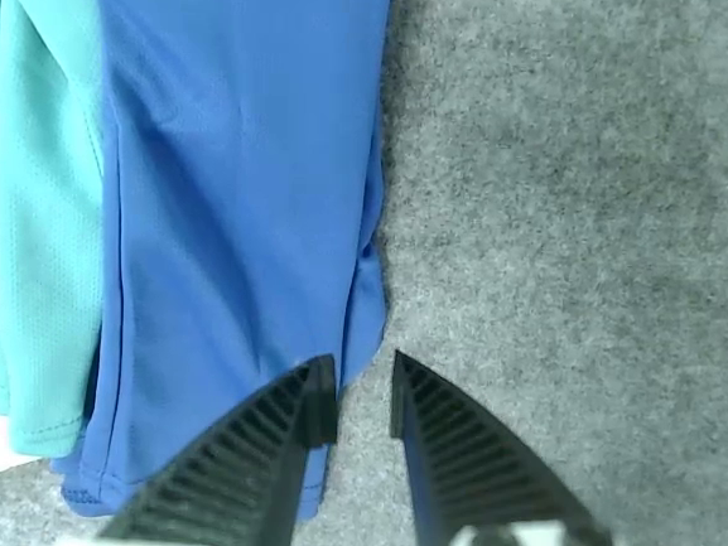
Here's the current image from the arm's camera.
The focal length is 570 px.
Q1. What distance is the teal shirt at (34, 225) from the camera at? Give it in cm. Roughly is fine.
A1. 16 cm, roughly.

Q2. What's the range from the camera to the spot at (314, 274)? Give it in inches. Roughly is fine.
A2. That's 8 in.

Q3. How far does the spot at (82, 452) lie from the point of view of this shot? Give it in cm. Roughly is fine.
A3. The depth is 21 cm.

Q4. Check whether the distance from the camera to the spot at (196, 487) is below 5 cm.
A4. Nope.

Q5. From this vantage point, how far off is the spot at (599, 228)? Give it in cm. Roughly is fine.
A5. Roughly 23 cm from the viewpoint.

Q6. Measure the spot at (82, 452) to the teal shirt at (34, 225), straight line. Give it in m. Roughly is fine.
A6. approx 0.09 m

